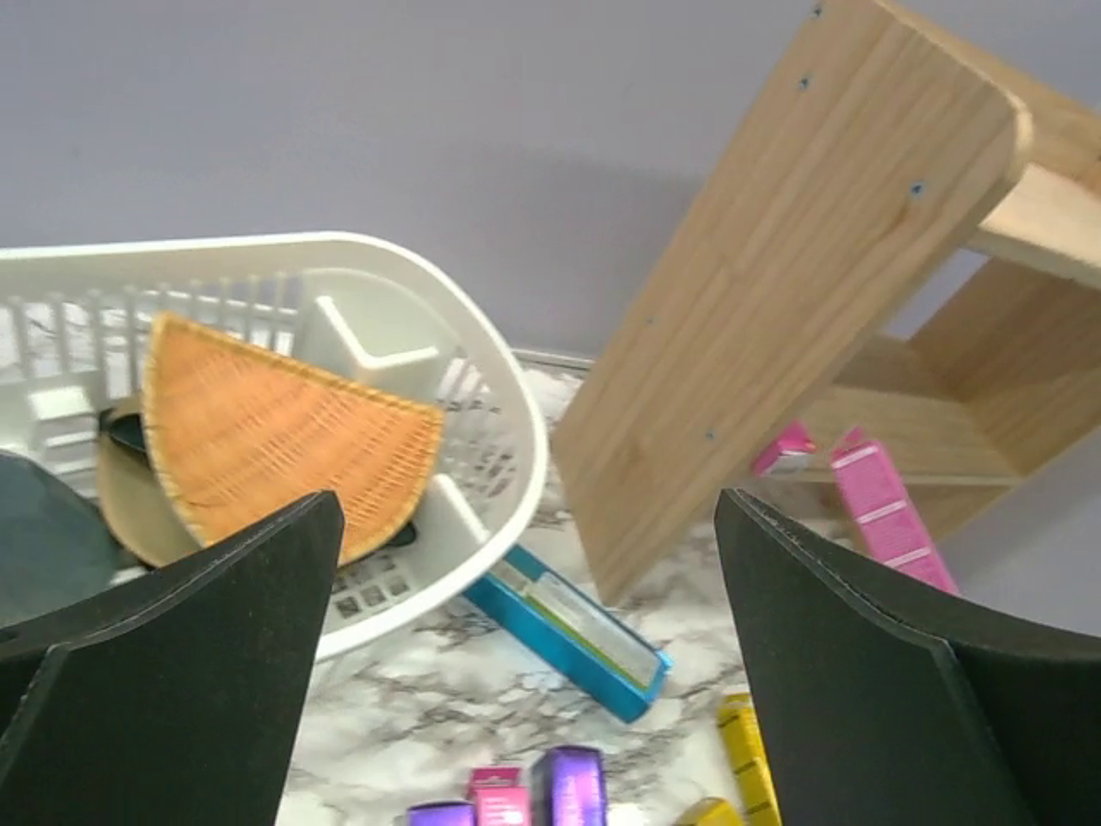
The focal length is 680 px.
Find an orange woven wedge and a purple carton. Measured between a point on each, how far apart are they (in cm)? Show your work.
Orange woven wedge: at (253, 429), depth ≈ 50.8 cm
Purple carton: at (568, 775), depth ≈ 46.0 cm
Difference in the image plane ≈ 33.6 cm
Depth difference = 50.8 − 46.0 = 4.8 cm
Total distance = √(difference in the image plane² + depth difference²) = √(33.6² + 4.8²) = 33.9 cm
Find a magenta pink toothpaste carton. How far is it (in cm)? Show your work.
Position in the image: (873, 491)
Opposite edges: (862, 533), (914, 507)
Size in the image = √((914 − 862)² + (533 − 507)²) = 58 px
Real size ≈ 3.4 cm
Depth = focal length × real size ÷ size in the image = 680 × 3.4 ÷ 58 = 39.9 cm
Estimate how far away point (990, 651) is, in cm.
5.9
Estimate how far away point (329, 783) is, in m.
0.442
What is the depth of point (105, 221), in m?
0.609
